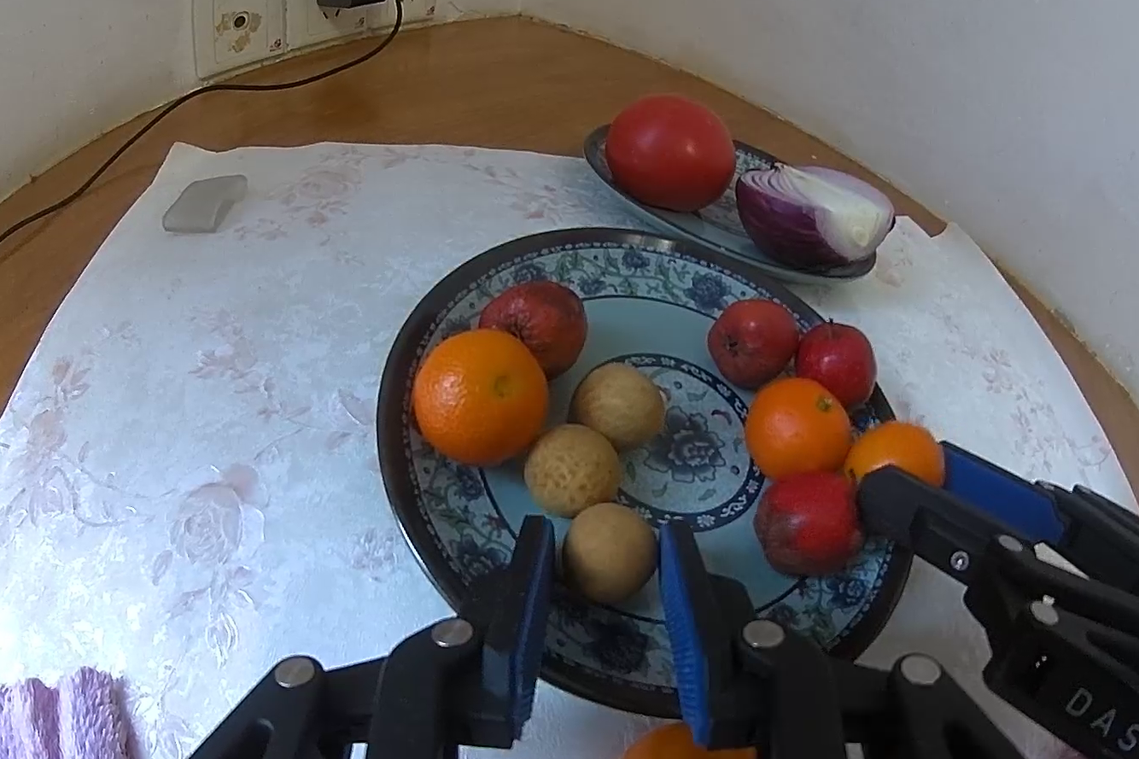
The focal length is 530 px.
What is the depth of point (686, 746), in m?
0.09
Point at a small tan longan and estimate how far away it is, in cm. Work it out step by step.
Location: (609, 551)
Edge pixels: (575, 587), (642, 516)
Apparent size = sqrt((642 - 575)^2 + (587 - 516)^2) = 98 px
True size ≈ 2.3 cm
Depth = focal length * true size / apparent size = 530 * 2.3 / 98 = 12.4 cm
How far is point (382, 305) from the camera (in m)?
0.18
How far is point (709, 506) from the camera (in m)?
0.15
